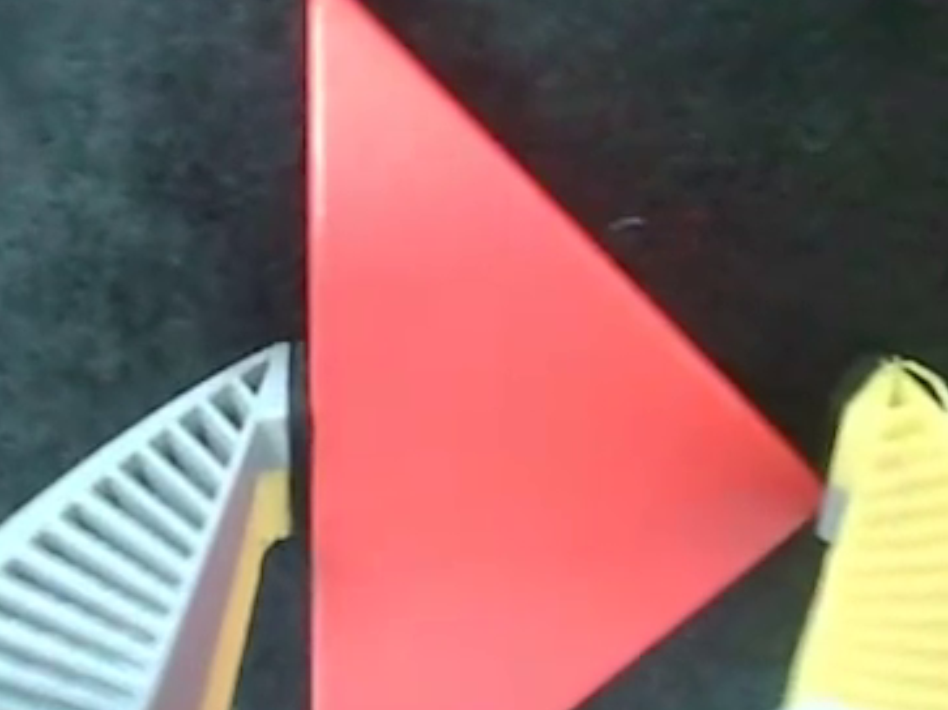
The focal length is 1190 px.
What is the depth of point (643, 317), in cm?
10.6
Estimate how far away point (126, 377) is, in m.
0.114
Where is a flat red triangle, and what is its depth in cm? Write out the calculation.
Pixel: (442, 374)
Edges: (306, 406), (745, 401)
Apparent span = sqrt((745 - 306)**2 + (406 - 401)**2) = 439 px
Actual span ~ 4.0 cm
Depth = focal length * actual span / apparent span = 1190 * 4.0 / 439 = 10.8 cm
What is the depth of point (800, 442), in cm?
11.1
